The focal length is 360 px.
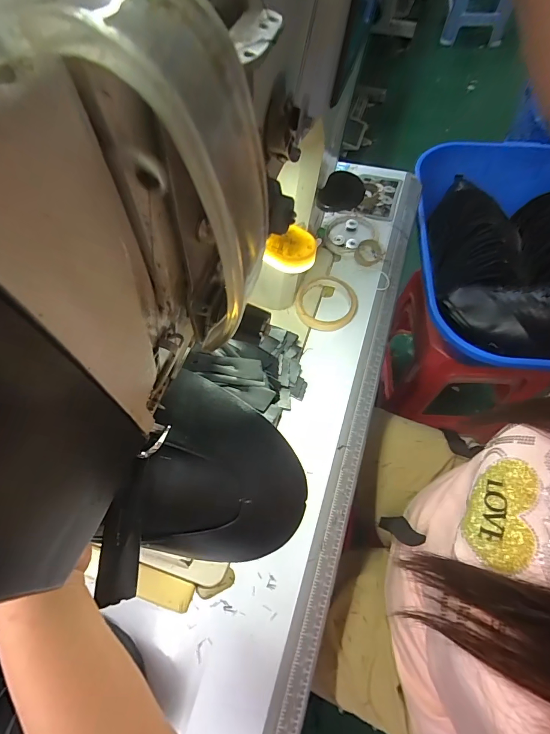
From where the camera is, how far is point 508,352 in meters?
0.612

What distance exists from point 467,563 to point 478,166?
953mm

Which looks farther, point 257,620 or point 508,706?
point 257,620

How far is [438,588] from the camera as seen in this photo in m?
0.276

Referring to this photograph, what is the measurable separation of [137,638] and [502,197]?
3.777ft

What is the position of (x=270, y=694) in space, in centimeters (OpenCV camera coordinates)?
(-0.4, 31.2, 34.7)

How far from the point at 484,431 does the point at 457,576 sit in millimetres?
856

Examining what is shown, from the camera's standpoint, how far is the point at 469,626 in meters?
0.237

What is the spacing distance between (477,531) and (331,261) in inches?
18.01

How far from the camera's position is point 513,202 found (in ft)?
3.032

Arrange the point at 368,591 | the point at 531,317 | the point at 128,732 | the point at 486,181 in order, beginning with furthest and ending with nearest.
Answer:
the point at 486,181 → the point at 531,317 → the point at 368,591 → the point at 128,732

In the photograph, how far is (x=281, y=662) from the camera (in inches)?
14.21

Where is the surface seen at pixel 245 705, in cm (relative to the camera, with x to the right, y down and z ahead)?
(-2.8, 32.0, 34.5)

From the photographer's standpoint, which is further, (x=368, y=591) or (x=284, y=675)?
(x=368, y=591)

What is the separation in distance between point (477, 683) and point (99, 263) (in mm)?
298

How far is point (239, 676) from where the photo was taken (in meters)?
0.357

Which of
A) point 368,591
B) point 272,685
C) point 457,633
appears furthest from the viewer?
point 368,591

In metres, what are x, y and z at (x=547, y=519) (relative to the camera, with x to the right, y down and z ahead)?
(0.185, 0.103, 0.247)

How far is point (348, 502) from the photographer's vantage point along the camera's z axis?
0.449 meters

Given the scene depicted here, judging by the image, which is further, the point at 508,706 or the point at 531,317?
the point at 531,317

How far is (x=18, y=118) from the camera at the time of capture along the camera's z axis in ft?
0.205

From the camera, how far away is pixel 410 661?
415 mm

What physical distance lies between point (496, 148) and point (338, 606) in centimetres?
103.2
